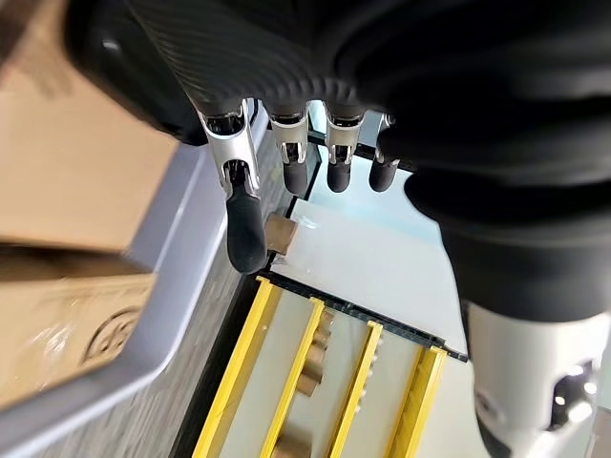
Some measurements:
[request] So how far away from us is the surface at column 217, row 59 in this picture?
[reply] 77 millimetres.
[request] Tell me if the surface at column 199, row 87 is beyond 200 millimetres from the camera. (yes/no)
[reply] No.
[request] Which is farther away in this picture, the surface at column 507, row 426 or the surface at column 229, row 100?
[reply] The surface at column 229, row 100.
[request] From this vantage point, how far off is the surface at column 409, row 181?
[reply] 69 millimetres.
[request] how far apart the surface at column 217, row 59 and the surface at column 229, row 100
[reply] 22 millimetres.
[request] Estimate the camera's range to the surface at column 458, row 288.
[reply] 70 millimetres.
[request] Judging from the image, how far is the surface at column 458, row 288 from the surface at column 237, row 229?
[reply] 87 millimetres.
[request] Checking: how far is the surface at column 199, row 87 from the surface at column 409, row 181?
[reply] 69 millimetres.
